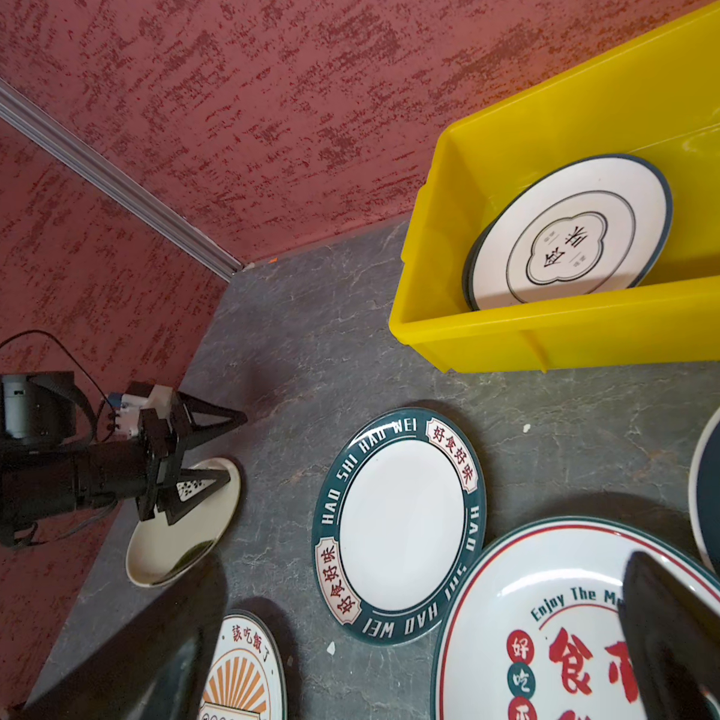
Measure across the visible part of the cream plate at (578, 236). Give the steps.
True size ≈ 18.0 cm
Edges: (475, 243), (671, 213)
Size in the image = √((671 − 475)² + (243 − 213)²) = 198 px
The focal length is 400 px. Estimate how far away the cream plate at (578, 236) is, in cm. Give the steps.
Depth = focal length × true size ÷ size in the image = 400 × 18.0 ÷ 198 = 36.4 cm
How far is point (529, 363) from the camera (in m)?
0.343
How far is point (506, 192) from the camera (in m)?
0.468
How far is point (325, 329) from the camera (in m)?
0.566
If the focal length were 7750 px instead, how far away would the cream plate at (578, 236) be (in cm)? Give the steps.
Depth = focal length × true size ÷ size in the image = 7750 × 18.0 ÷ 198 = 704.5 cm
